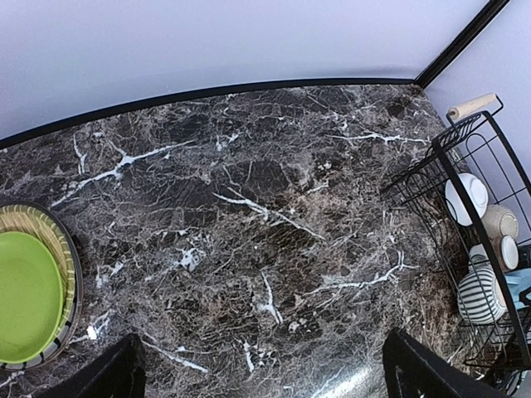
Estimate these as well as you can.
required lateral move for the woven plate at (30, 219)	left
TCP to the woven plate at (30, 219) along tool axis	166 mm
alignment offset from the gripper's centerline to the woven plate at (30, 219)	left: 275 mm and down: 41 mm
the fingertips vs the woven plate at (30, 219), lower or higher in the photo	lower
